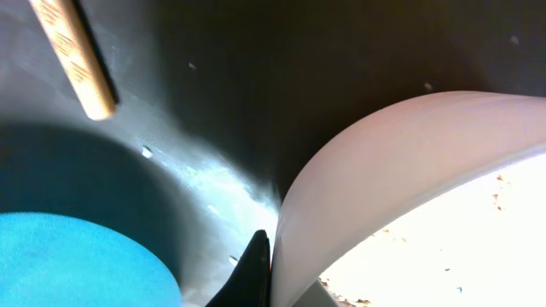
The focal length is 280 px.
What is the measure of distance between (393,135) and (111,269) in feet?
0.35

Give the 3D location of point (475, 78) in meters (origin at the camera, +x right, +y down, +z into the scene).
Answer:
(0.062, -0.022, 0.083)

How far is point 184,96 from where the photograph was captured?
8.4cm

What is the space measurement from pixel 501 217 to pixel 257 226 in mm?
95

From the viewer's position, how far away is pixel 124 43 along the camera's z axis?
75 mm

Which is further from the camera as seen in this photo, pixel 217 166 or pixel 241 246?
pixel 241 246

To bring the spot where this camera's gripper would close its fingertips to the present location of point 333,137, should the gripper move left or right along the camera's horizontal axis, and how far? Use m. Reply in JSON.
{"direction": "right", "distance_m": 0.021}

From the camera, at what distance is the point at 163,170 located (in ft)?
0.32

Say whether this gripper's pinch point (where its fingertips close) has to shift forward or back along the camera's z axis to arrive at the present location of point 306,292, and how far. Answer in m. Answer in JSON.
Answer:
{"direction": "back", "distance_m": 0.036}

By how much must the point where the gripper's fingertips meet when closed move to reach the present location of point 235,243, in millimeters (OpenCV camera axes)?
(-15, 5, 25)

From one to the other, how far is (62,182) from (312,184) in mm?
90

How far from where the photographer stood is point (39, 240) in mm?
96

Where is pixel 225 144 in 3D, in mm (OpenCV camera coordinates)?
(-15, -3, 93)

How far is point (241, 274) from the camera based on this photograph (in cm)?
6.8

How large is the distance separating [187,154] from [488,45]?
0.319 feet

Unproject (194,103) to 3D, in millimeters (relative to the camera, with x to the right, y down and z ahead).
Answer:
(-23, -15, 85)

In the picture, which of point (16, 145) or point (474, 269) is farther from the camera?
point (474, 269)

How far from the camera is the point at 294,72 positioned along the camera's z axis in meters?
0.08

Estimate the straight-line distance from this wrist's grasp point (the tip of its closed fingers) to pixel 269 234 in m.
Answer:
0.02

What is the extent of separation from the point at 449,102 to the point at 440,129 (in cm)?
1.4

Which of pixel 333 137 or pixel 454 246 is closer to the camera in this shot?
pixel 333 137

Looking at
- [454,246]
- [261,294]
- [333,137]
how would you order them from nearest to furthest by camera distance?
1. [261,294]
2. [333,137]
3. [454,246]

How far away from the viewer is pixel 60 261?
0.10 metres

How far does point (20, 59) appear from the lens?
7.6cm

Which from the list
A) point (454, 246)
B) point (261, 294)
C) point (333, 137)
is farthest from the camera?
point (454, 246)

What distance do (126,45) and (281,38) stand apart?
0.04 meters

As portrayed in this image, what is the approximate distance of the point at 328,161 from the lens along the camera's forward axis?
7.9 cm
